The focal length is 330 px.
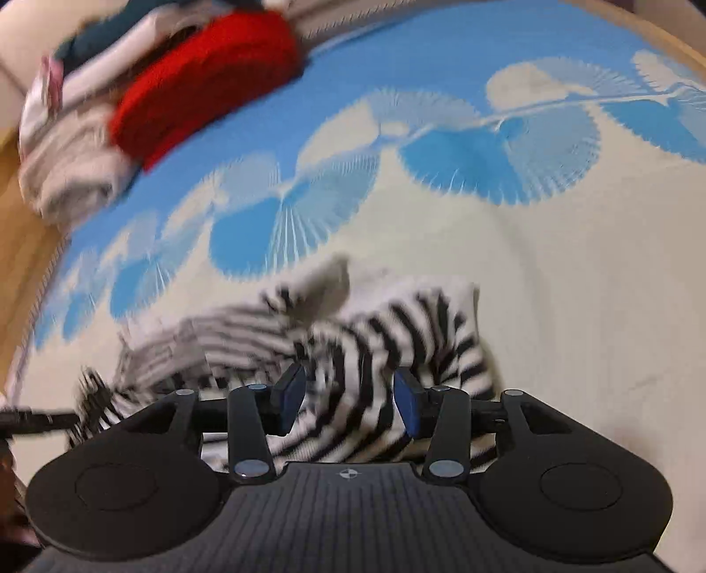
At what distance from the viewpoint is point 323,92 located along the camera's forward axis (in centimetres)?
58.8

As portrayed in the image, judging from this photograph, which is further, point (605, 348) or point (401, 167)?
point (401, 167)

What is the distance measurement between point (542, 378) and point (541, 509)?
0.200 m

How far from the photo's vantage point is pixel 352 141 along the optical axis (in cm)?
45.1

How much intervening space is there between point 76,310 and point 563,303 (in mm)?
947

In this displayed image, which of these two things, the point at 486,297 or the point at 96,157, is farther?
the point at 96,157

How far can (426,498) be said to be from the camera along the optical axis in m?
0.049

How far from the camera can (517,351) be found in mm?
224

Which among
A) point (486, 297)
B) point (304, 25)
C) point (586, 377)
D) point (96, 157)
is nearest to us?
point (586, 377)

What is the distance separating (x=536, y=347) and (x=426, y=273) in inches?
4.55

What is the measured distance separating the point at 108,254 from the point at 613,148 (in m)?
1.014

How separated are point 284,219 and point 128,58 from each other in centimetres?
79.7

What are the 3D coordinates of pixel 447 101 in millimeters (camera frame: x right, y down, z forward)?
(143, -294, 419)

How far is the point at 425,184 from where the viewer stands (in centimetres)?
35.2

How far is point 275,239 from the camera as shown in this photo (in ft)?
1.303

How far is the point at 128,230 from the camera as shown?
26.33 inches

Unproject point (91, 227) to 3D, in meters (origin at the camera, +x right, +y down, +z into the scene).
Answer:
(-0.884, -0.235, 0.840)

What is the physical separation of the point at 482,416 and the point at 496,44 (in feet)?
2.340

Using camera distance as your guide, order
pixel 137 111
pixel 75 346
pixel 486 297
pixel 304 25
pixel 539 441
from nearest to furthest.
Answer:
pixel 539 441
pixel 486 297
pixel 75 346
pixel 137 111
pixel 304 25

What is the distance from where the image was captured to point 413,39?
0.600 m

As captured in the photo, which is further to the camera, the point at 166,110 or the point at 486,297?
the point at 166,110

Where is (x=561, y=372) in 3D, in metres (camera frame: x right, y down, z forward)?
(0.155, 0.057, 0.205)

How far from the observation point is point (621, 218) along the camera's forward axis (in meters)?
0.226
